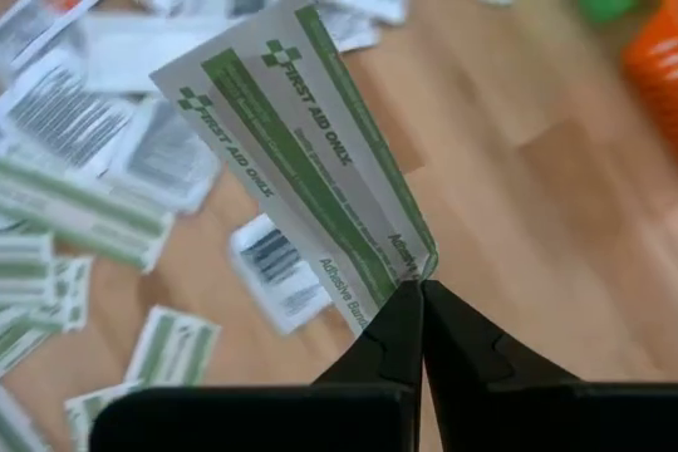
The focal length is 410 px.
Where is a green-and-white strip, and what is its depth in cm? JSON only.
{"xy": [109, 221], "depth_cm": 20.0}
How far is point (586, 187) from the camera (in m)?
0.217
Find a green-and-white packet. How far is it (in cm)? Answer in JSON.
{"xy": [260, 88], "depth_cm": 9.5}
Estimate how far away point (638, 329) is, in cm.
21.6
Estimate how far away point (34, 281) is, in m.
0.194
